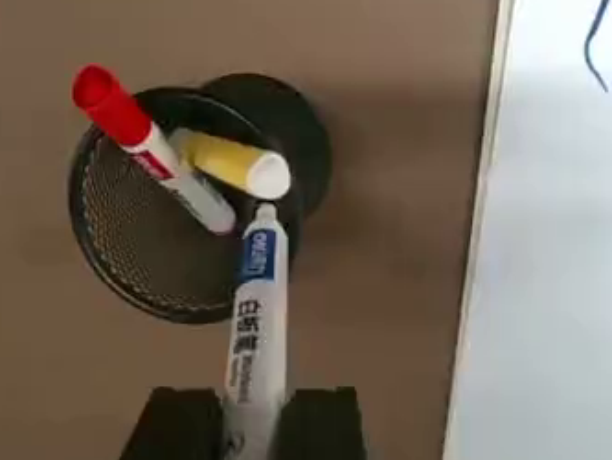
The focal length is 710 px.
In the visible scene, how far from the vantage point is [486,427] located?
367 millimetres

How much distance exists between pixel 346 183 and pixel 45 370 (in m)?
0.210

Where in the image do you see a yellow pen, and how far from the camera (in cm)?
[232, 164], 23.4 cm

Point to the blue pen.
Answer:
(254, 326)

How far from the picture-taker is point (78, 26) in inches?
13.52

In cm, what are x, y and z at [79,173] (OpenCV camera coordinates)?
(-8.4, -2.1, 26.1)

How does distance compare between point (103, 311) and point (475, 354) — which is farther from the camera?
point (103, 311)

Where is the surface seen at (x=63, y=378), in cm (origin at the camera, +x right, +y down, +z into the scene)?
(-13.9, 8.5, 41.0)

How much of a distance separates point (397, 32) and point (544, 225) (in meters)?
0.112

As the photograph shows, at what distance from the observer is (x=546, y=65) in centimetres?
30.8

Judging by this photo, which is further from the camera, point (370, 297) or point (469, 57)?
point (370, 297)

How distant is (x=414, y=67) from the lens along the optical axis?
0.320 meters

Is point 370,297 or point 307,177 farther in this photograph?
point 370,297

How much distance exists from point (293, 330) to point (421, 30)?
163 millimetres

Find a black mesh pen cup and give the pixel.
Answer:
[151,253]

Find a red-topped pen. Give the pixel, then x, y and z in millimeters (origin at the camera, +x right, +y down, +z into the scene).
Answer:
[140, 140], at (-54, -29, 233)

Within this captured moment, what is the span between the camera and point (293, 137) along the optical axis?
30.7 centimetres

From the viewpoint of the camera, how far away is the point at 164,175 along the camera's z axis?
256 millimetres

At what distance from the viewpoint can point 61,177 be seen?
14.59 inches

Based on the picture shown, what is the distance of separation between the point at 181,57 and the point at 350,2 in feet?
0.280

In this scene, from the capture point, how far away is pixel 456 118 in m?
0.324
